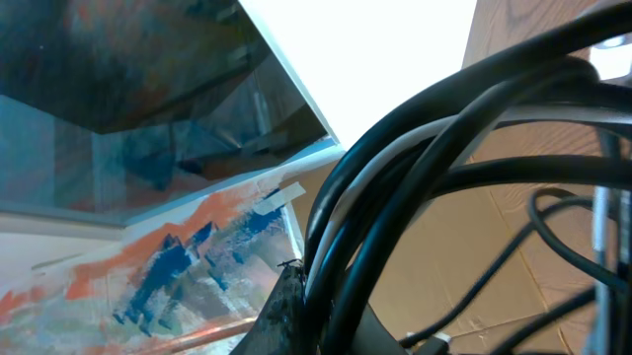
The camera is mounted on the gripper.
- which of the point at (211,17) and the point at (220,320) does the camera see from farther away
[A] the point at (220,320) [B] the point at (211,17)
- [B] the point at (211,17)
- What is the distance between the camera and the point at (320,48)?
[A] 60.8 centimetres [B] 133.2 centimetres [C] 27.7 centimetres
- [A] 60.8 centimetres
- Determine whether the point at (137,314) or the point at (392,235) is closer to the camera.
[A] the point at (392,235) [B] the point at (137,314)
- [A] the point at (392,235)
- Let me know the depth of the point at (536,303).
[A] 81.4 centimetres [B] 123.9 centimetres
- [A] 81.4 centimetres
